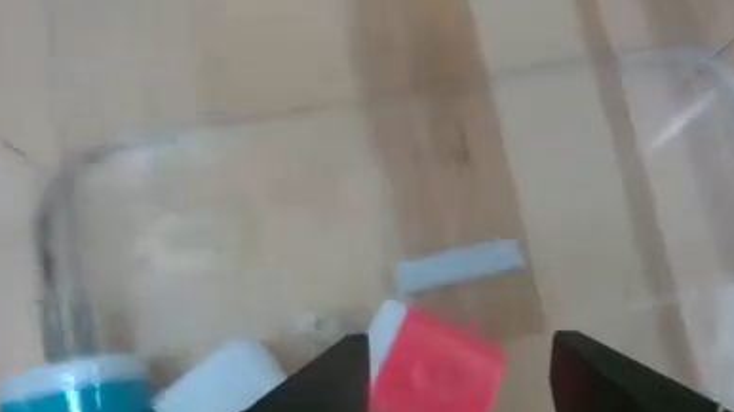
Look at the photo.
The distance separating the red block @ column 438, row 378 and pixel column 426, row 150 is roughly 3 in.
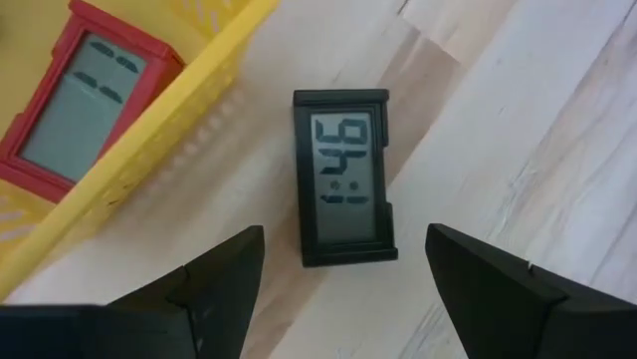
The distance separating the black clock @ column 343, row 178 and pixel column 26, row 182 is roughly 4 in.
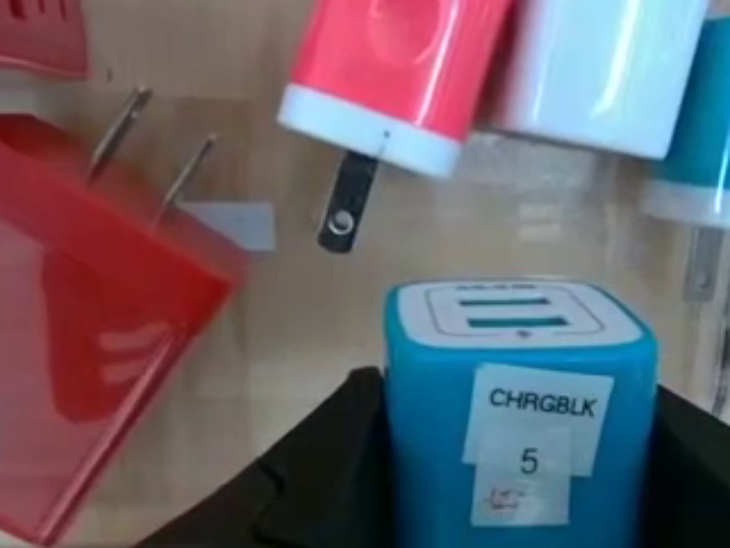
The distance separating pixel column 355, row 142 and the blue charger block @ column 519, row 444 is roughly 2 in.
